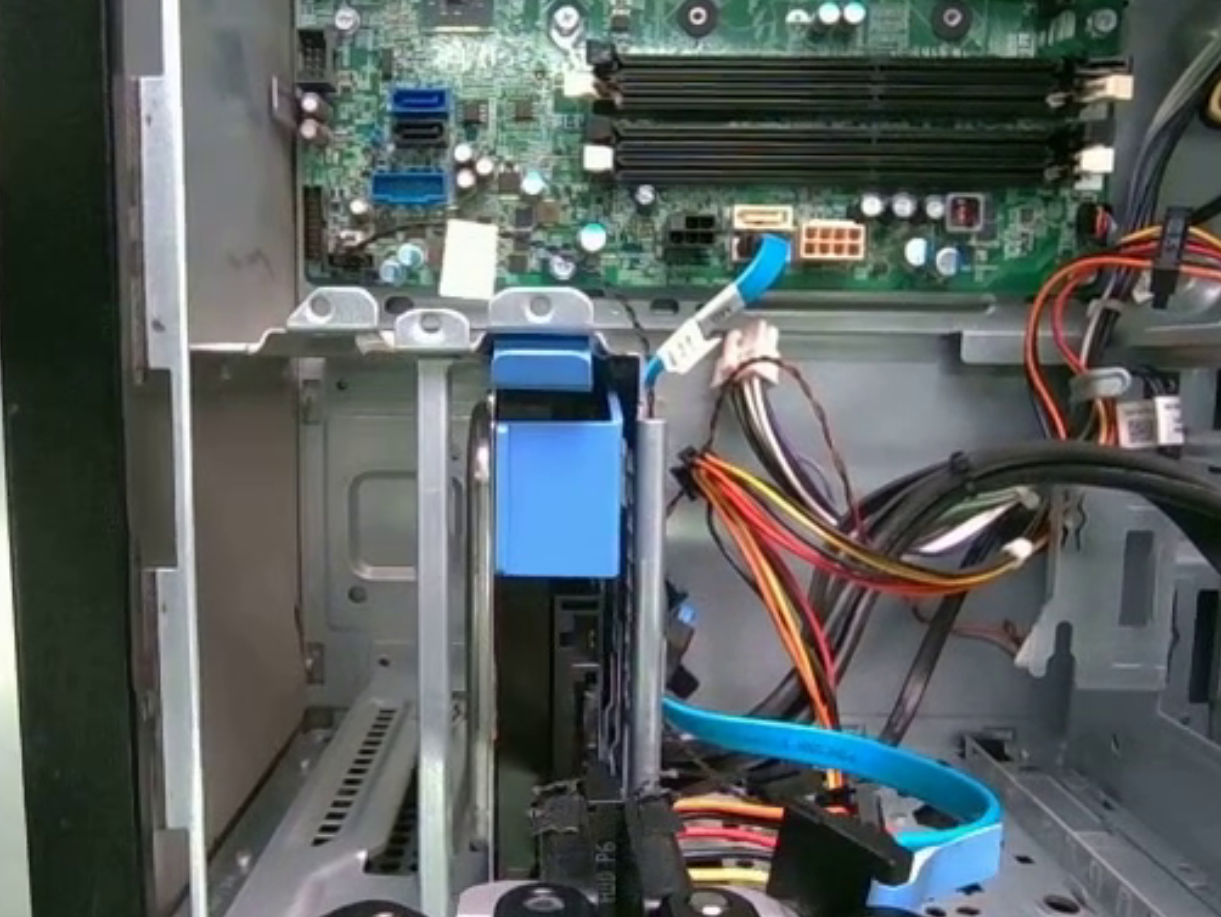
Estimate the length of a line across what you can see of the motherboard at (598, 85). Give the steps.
True span ≈ 23.8 cm
Endpoints: (297, 85), (1129, 85)
Span in the image = 1129 - 297 = 832 px
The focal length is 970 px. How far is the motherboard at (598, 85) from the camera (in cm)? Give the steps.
Distance = focal length × true span / span in the image = 970 × 23.8 / 832 = 27.7 cm
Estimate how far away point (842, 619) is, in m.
0.259
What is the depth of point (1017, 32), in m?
0.284
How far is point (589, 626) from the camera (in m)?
0.170
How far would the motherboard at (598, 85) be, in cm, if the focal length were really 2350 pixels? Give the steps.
Distance = focal length × true span / span in the image = 2350 × 23.8 / 832 = 67.2 cm
